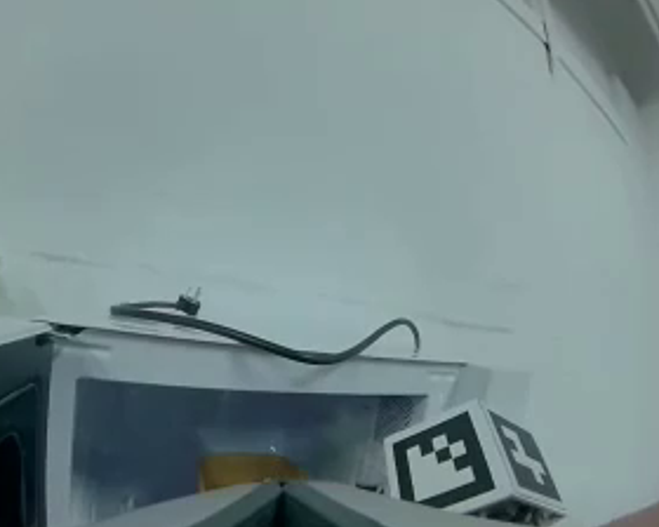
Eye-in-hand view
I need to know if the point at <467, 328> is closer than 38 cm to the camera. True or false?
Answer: False
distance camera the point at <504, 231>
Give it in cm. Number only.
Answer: 93.5
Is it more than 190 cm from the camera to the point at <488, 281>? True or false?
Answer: False
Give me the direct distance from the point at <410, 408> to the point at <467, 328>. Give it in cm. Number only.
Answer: 55.4
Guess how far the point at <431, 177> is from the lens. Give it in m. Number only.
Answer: 0.802
